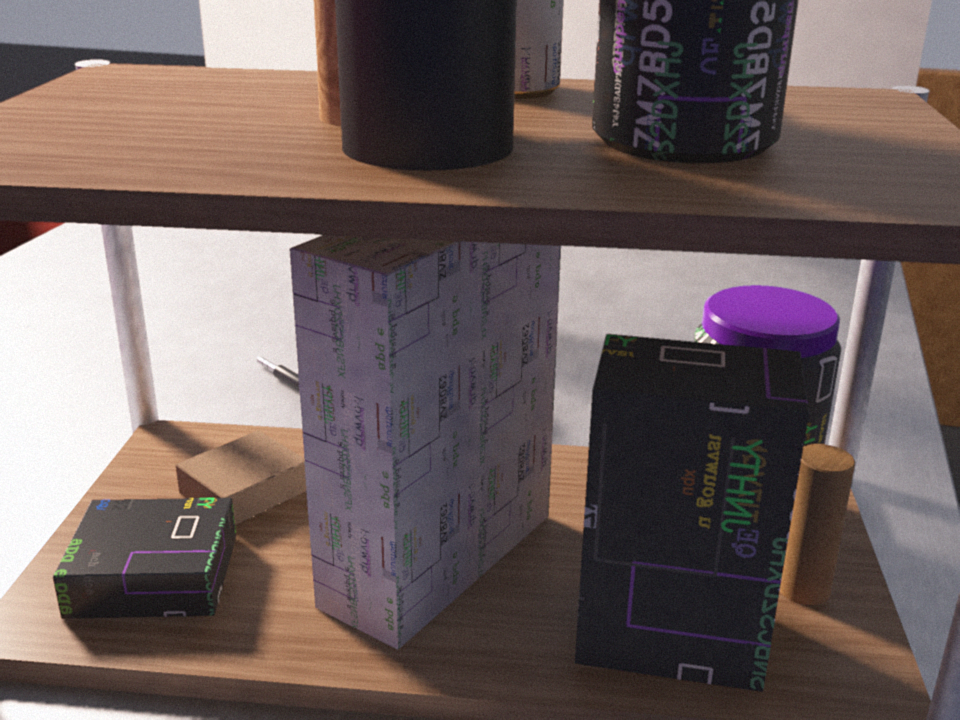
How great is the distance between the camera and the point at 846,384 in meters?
0.70

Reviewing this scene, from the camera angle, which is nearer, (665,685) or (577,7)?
(665,685)

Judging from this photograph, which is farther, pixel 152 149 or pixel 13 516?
pixel 13 516

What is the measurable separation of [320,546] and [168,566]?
0.278ft

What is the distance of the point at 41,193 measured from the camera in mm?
436

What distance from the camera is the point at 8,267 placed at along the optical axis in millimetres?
1096

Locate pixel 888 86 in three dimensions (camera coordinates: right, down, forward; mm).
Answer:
(492, -330, 1283)

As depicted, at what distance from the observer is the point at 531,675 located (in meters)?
0.55

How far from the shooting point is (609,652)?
545 mm

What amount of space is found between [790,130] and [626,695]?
29.5 centimetres

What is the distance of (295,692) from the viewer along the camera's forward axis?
542 millimetres

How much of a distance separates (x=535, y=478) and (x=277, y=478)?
0.541ft

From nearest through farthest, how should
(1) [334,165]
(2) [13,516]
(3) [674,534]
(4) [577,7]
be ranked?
(1) [334,165] → (3) [674,534] → (2) [13,516] → (4) [577,7]

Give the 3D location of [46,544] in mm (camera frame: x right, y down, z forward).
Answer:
(-262, 111, 643)

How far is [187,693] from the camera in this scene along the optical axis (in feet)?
1.80

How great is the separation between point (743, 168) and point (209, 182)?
231 millimetres

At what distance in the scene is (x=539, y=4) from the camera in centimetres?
56.8
